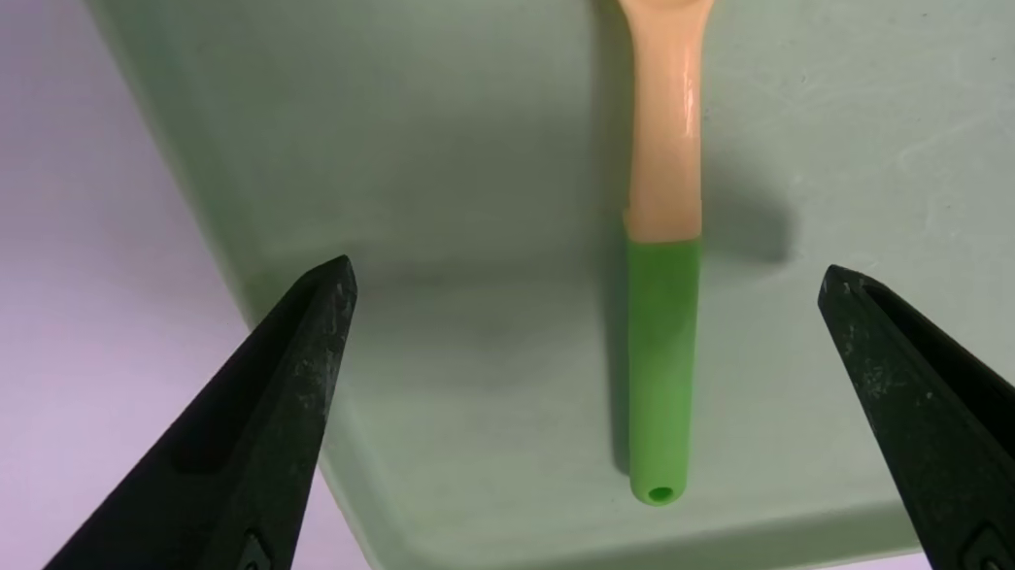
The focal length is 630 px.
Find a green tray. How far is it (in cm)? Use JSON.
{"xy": [381, 90], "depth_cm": 11.5}
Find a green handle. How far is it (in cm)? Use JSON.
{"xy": [661, 260], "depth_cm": 12.0}
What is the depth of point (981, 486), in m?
0.078
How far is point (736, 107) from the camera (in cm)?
12.0
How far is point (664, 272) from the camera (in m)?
0.121
